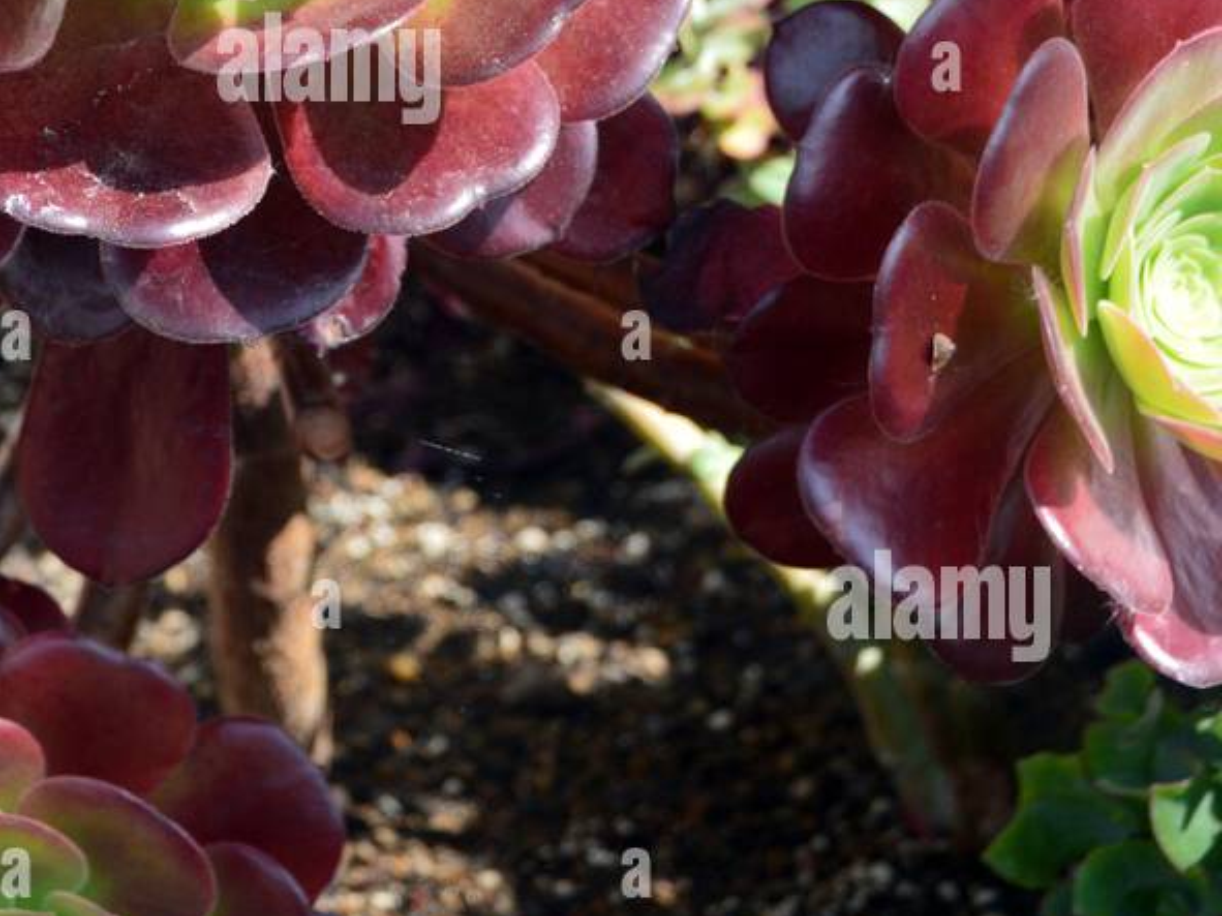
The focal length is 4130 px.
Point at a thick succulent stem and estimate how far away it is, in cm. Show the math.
Pixel: (879, 675)
Edge pixels: (615, 393), (999, 826)
Span in pixels = sqrt((999 - 615)^2 + (826 - 393)^2) = 579 px
Real span: about 10.7 cm
Distance from the camera = focal length * real span / span in pixels = 4130 * 10.7 / 579 = 76.3 cm
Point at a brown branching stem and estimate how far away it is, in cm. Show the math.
Pixel: (269, 563)
Edge pixels: (257, 344), (307, 753)
Span in pixels = sqrt((307 - 257)^2 + (753 - 344)^2) = 412 px
Real span: about 7.1 cm
Distance from the camera = focal length * real span / span in pixels = 4130 * 7.1 / 412 = 71.2 cm
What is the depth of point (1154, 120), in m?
0.527
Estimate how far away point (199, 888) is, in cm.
57.3
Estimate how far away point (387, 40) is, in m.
0.505
